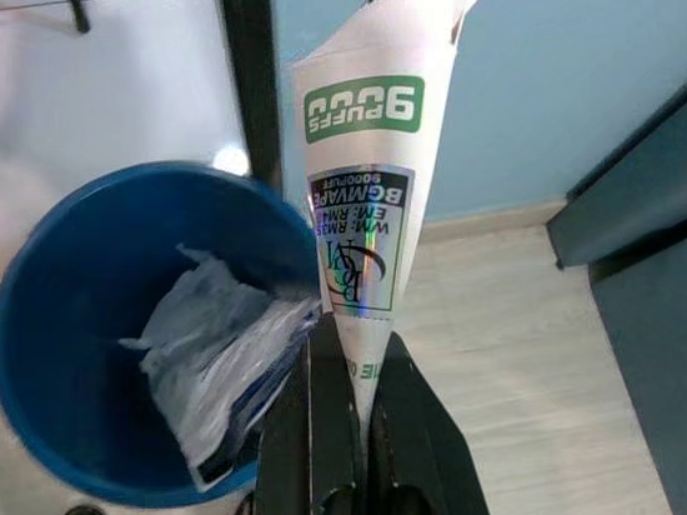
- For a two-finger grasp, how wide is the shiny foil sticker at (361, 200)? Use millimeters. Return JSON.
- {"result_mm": 13}
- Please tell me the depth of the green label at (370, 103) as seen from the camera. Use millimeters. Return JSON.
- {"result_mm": 67}
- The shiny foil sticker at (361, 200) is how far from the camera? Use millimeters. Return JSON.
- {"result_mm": 69}
